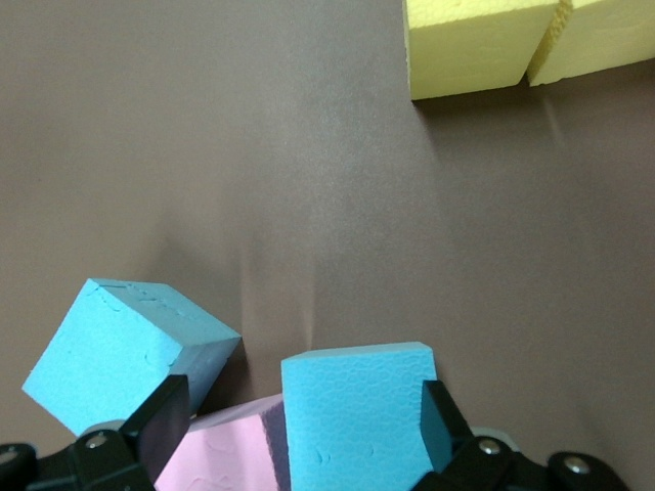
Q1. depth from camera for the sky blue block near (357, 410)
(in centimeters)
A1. about 15.0 cm

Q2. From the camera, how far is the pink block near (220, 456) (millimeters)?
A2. about 159 mm

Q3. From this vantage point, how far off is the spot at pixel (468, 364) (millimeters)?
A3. about 201 mm

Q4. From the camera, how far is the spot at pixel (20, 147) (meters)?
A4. about 0.280 m

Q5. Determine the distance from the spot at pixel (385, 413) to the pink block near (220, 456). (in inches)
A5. about 2.7 in

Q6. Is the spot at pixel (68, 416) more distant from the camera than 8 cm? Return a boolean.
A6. true

